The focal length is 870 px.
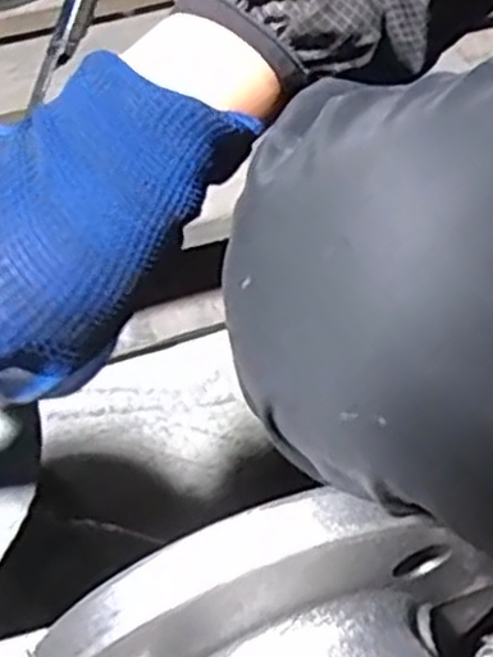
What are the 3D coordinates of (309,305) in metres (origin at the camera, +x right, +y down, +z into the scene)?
(0.015, -0.006, 0.207)

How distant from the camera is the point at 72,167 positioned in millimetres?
261

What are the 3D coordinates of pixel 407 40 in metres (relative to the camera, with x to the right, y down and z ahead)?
(0.058, -0.103, 0.298)

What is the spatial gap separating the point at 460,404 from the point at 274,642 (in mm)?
97

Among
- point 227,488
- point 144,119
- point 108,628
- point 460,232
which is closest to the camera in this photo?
point 460,232

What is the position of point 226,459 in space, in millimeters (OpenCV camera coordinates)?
(-14, 89, 642)

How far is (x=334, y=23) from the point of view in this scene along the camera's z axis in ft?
0.854

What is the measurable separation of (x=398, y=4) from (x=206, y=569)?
190 millimetres

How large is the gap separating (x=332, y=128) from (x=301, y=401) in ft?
0.238

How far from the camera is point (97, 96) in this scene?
26.3 centimetres

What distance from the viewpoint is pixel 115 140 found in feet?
0.853

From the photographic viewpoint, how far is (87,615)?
238mm

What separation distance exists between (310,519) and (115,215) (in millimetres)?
104

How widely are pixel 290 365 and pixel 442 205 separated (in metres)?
0.054

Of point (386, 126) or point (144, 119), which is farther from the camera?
point (144, 119)

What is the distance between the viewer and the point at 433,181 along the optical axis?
201 mm

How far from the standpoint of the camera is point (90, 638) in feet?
0.772

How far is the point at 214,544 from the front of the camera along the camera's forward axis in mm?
233

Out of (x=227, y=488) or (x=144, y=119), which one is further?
(x=227, y=488)

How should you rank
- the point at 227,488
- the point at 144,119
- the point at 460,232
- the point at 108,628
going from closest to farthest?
the point at 460,232, the point at 108,628, the point at 144,119, the point at 227,488

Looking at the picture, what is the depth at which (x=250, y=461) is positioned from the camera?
634 millimetres

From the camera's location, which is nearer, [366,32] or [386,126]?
[386,126]

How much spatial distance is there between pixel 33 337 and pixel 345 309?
11.1 centimetres
